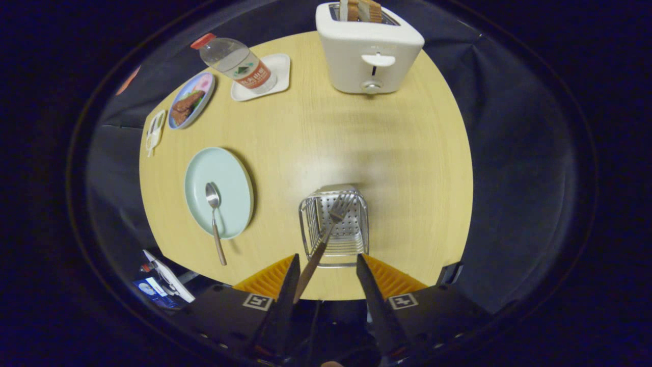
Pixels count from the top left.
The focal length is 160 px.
Q: Report the depth value at the spoon. Round it. (Use 'skip' if it's out of view.)
A: 10 inches
Q: Does the spot at pixel (x=359, y=210) fall at a range of less than 20 inches from the camera? (Y/N)
A: Y
Q: I'd like the distance from the camera to the plate at (x=232, y=173). Round it. (Use 'skip' if it's out of view.)
A: 10 inches
Q: Guess how far the spot at pixel (x=345, y=102) is from the lens. Round it.
A: 10 inches
Q: is there a staged breakfast table here
(Y/N)
A: Y
